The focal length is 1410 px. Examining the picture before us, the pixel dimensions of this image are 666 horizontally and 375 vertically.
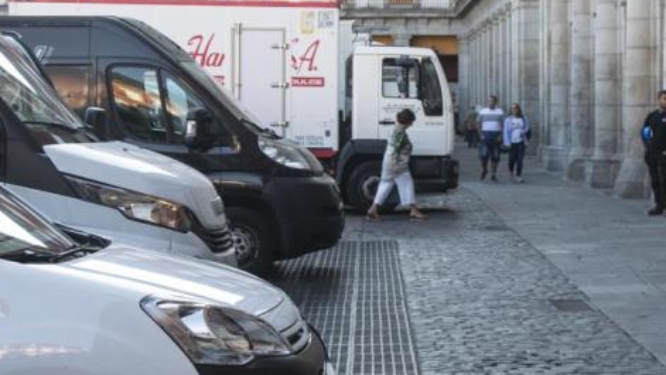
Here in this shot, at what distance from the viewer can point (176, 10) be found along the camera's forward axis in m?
20.1

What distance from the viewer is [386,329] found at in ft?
35.3

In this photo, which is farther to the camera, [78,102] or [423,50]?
[423,50]

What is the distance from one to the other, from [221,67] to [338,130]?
241 centimetres

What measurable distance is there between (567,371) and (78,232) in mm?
3840

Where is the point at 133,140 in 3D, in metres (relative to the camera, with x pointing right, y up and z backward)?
(-1.90, 0.45, -13.58)

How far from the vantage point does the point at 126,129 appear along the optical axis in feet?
44.8

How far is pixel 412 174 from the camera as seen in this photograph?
22949 millimetres

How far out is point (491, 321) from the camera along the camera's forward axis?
11071 millimetres

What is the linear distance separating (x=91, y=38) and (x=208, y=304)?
8862mm

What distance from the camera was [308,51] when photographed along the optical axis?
20.5m

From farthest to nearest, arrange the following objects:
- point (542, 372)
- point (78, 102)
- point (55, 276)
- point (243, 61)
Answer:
point (243, 61), point (78, 102), point (542, 372), point (55, 276)

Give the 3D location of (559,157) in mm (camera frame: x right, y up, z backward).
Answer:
(5330, 697, -33111)

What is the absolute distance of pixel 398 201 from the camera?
21917 millimetres

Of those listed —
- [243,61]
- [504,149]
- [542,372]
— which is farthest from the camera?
[504,149]

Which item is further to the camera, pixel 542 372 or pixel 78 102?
pixel 78 102

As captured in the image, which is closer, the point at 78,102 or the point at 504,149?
the point at 78,102

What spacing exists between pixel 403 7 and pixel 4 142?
58.0m

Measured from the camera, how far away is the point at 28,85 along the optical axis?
10.1m

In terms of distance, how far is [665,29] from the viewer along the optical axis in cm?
2152

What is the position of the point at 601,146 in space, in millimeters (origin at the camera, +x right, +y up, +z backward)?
(5159, 784, -26946)

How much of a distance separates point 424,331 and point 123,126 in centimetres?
439

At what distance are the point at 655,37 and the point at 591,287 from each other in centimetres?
1198
